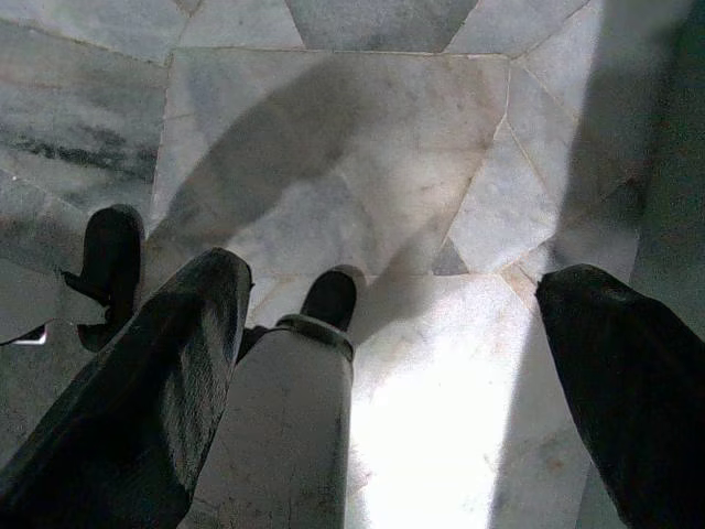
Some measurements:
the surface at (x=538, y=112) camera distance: 63.3 cm
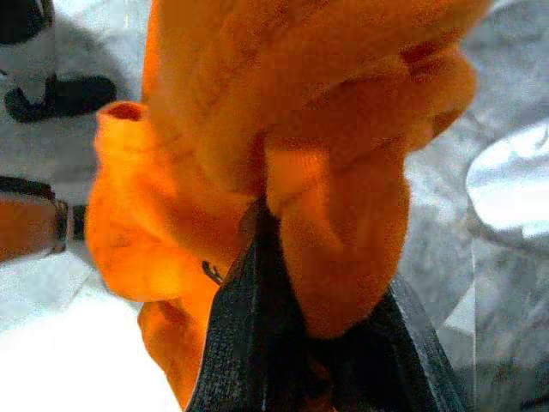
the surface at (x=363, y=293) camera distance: 5.9 cm
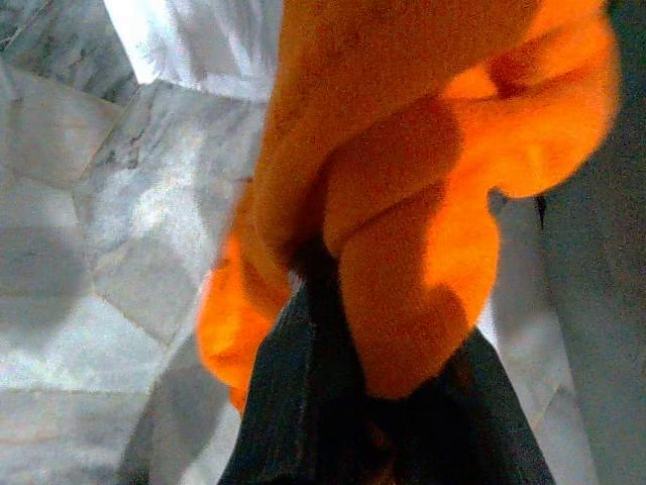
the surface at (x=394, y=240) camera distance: 6.0 cm
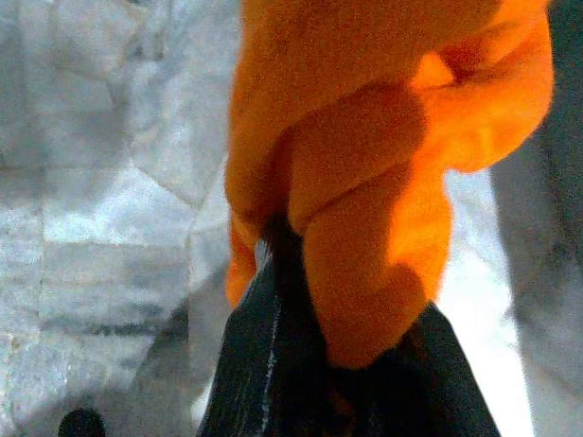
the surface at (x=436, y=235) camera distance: 6.1 cm
